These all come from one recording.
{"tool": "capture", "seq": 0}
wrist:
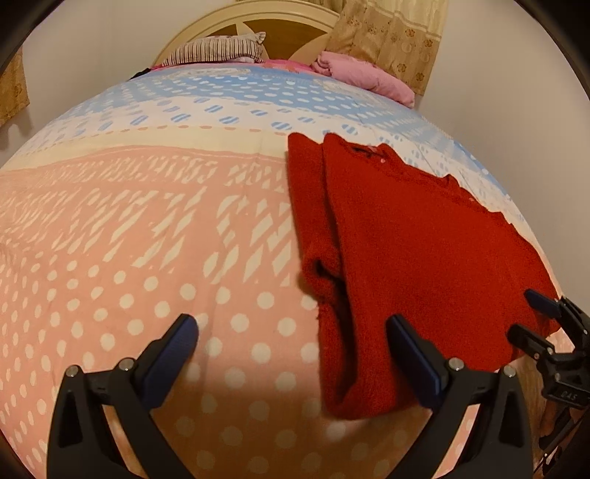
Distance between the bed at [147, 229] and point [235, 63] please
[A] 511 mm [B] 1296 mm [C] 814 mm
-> B
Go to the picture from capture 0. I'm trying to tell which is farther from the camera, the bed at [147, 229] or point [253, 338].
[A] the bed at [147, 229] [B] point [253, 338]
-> A
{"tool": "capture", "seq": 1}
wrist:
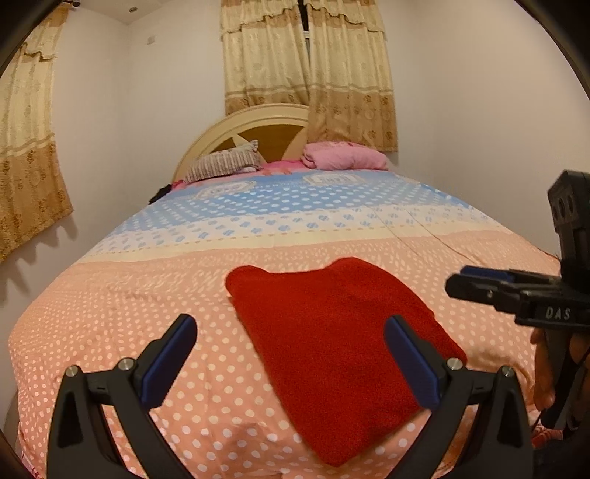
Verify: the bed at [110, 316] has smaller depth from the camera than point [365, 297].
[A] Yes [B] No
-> B
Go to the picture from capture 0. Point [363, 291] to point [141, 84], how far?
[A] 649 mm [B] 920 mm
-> B
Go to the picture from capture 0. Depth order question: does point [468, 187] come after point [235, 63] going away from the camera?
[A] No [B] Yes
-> A
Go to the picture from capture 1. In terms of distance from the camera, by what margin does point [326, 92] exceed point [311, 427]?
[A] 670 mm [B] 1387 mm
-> B
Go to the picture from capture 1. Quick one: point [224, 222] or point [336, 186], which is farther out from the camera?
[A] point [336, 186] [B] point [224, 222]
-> A
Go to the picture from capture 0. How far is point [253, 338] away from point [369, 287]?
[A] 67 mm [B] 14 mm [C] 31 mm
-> A
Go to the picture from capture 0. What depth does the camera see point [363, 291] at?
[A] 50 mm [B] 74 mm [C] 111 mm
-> C
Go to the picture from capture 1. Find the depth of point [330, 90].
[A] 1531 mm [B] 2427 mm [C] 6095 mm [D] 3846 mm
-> A
